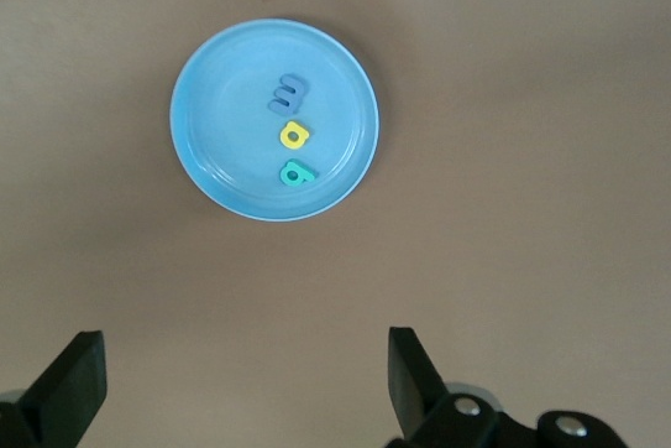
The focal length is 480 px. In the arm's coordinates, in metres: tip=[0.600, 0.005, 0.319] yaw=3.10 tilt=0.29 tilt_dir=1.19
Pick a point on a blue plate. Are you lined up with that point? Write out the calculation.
Blue plate: at (263, 76)
Where the gripper would land: (300, 103)
Error right in the picture ≈ -0.035 m
Error up in the picture ≈ 0.026 m
Picture right, in the arm's axes = (cos(yaw), sin(yaw)) = (cos(3.10), sin(3.10)) = (-0.999, 0.042)
Picture up, in the arm's axes = (-sin(yaw), cos(yaw)) = (-0.042, -0.999)
Move = error right × picture right + error up × picture up = -0.035 × (-0.999, 0.042) + 0.026 × (-0.042, -0.999) = (0.034, -0.027) m
New position = tip + move = (0.600, 0.005) + (0.034, -0.027) = (0.634, -0.022) m
Distance to move = √(0.034² + (-0.027)²) = 0.043 m
Lined up (within 0.02 m)? 0.043 ≥ 0.02, so no
